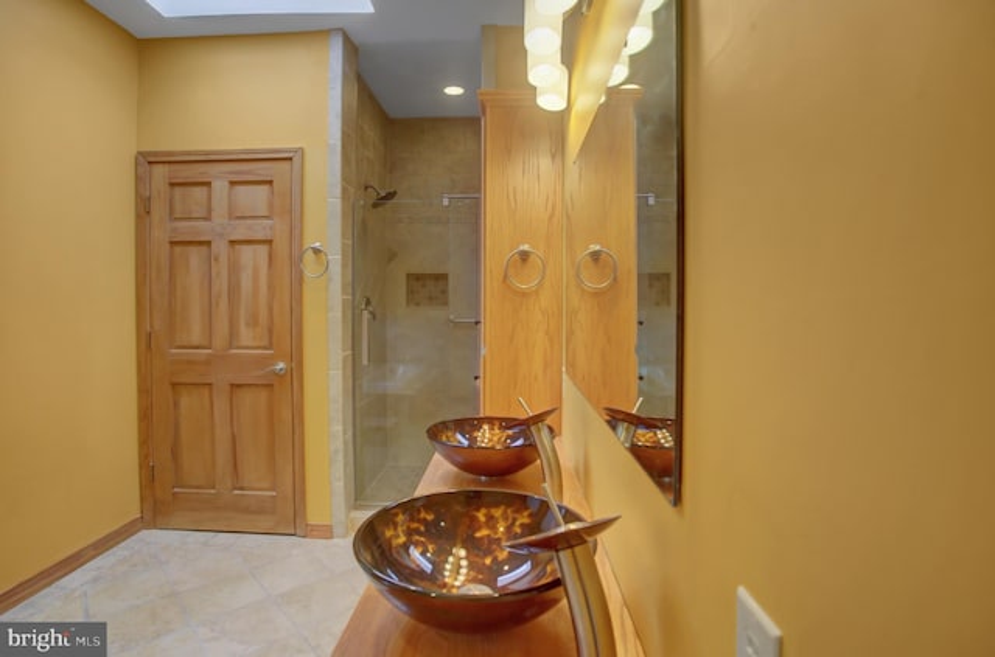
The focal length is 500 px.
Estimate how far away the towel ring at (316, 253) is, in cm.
268.9
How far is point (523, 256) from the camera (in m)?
2.143
